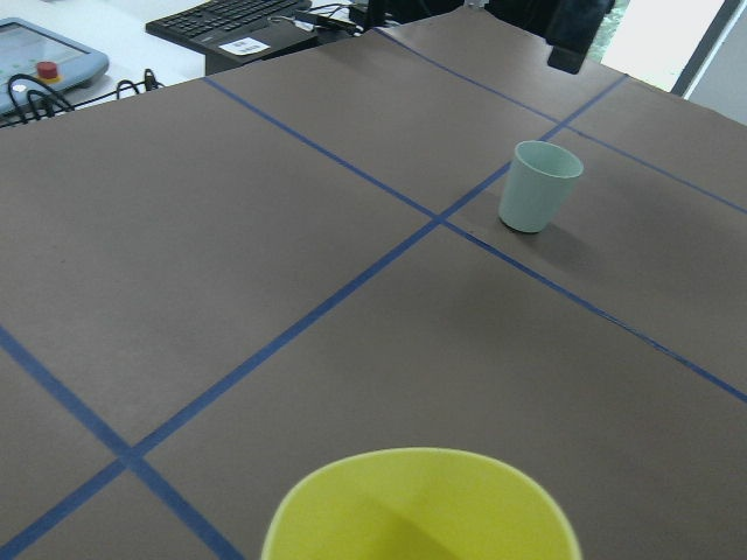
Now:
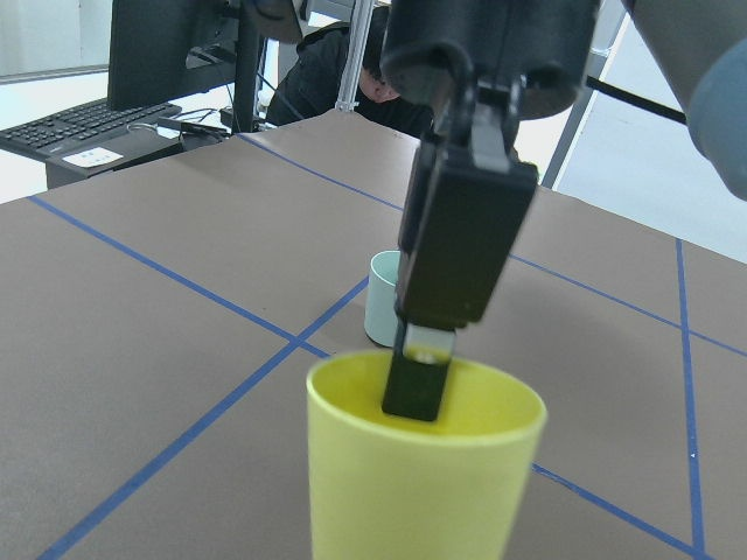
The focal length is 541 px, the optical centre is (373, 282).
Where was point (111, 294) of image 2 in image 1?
[281, 165]
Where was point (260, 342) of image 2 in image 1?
[407, 216]
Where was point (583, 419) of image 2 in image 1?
[702, 313]
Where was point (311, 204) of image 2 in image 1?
[444, 99]
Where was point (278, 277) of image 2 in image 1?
[419, 163]
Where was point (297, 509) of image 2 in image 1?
[446, 347]
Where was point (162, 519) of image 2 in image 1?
[342, 339]
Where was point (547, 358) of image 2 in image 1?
[672, 258]
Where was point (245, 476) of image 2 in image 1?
[403, 318]
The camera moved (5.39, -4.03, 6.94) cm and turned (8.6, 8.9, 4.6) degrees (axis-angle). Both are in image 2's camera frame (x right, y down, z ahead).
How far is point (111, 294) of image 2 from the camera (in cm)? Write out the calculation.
Same point in image 1: (281, 165)
Lens distortion: small
With the camera's turn undone = (281, 165) rotated by (-8.6, -8.9, -4.6) degrees = (188, 256)
Disparity in x = 188 - 111 = 77 px
Pixels from centre = 188 - 373 = -185 px
Depth = (focal length * move right - pixels from centre * move ahead) / disparity = (541 * 5.39 - (-185) * 6.94) / 77 = (2915.99 - (-1283.9)) / 77 = 4199.89 / 77 = 54.5 cm
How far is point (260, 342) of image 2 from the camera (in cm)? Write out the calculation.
Same point in image 1: (407, 216)
Lens distortion: small
With the camera's turn undone = (407, 216) rotated by (-8.6, -8.9, -4.6) degrees = (321, 298)
Disparity in x = 321 - 260 = 61 px
Pixels from centre = 321 - 373 = -52 px
Depth = (focal length * move right - pixels from centre * move ahead) / disparity = (541 * 5.39 - (-52) * 6.94) / 61 = (2915.99 - (-360.88)) / 61 = 3276.87 / 61 = 53.7 cm
